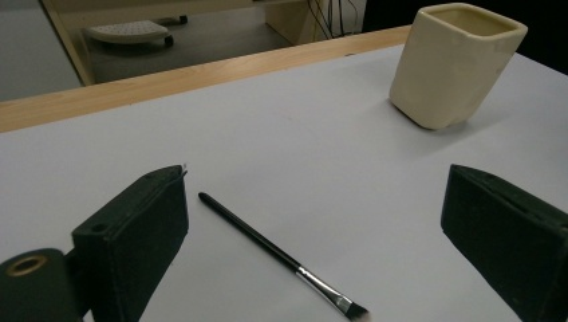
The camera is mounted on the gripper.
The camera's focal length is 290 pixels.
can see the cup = yes
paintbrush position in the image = (x=281, y=254)
